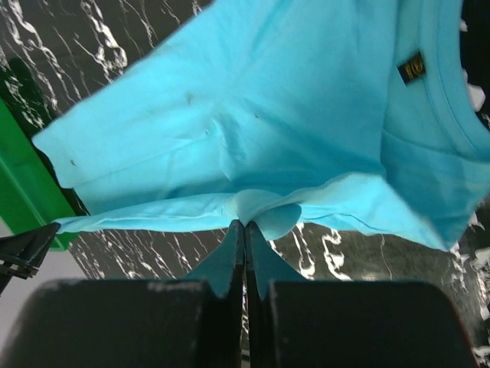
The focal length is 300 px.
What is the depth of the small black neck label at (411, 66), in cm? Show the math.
Actual span: about 1.4 cm
Endpoints: (408, 60), (418, 77)
Apparent span = sqrt((418 - 408)^2 + (77 - 60)^2) = 20 px
Distance from the camera = focal length * actual span / apparent span = 300 * 1.4 / 20 = 21.0 cm
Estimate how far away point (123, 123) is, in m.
0.403
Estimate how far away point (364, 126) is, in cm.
24.7
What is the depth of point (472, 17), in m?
0.188
